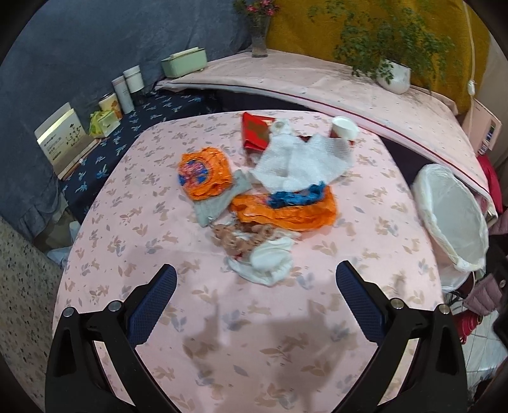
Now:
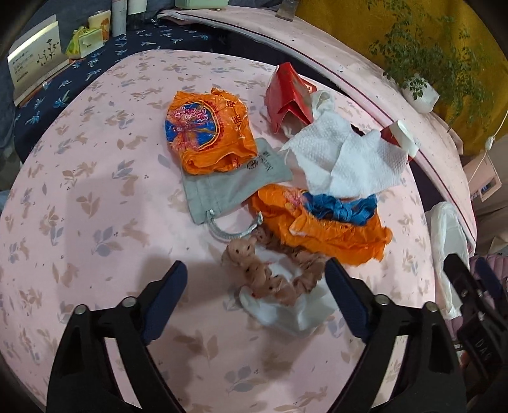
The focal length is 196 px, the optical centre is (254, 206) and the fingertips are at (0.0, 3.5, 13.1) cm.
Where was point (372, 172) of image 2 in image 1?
[322, 165]
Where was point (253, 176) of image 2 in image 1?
[230, 193]
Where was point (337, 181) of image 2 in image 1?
[290, 181]
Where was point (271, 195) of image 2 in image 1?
[236, 200]
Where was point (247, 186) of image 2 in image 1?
[227, 200]
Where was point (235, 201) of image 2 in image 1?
[221, 209]
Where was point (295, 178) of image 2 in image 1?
[257, 187]
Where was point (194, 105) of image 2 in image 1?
[193, 161]
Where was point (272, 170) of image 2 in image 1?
[239, 186]
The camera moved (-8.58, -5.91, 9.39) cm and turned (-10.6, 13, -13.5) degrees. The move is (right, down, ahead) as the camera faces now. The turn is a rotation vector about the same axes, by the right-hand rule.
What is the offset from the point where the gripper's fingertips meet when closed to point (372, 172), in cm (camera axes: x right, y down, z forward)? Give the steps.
In image 1: (322, 165)
Lens distortion: too large to triangulate
Depth ≈ 21.0 cm
Right of the camera ≈ 14.7 cm
Down from the camera ≈ -4.3 cm
Offset = (right, down, depth) − fingertips = (14.7, -4.3, 21.0) − (0.0, 3.5, 13.1) = (14.7, -7.8, 7.9) cm
Would closing now pinch that exact spot? no
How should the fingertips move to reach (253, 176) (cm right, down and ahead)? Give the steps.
In image 1: (230, 193)
Lens distortion: small
Corrected for the turn = (230, 193) rotated by (10.6, -13, 13.5) degrees = (190, 143)
Disparity in x = 190 − 253 = -63 px
Pixels from centre = 190 − 254 = -64 px
Depth = (focal length × move right − pixels from centre × move ahead) ÷ disparity = (196 × (-8.58) − (-64) × 9.39) ÷ (-63) = (-1681.68 − (-600.96)) ÷ (-63) = -1080.72 ÷ (-63) = 17.2 cm
Right of the camera = (x − centre x) × depth ÷ focal length = (253 − 254) × 17.2 ÷ 196 = -0.1 cm
Down from the camera = (y − centre y) × depth ÷ focal length = (176 − 206) × 17.2 ÷ 196 = -2.6 cm
Offset = (right, down, depth) − fingertips = (-0.1, -2.6, 17.2) − (0.0, 3.5, 13.1) = (-0.1, -6.1, 4.1) cm
Would closing now pinch that exact spot? no
